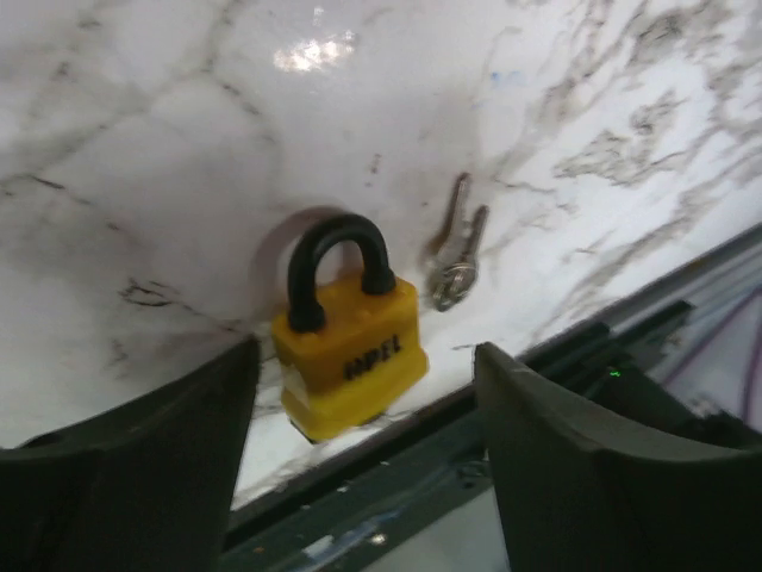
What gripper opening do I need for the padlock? 4.4 cm.
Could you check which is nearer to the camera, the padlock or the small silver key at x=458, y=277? The padlock.
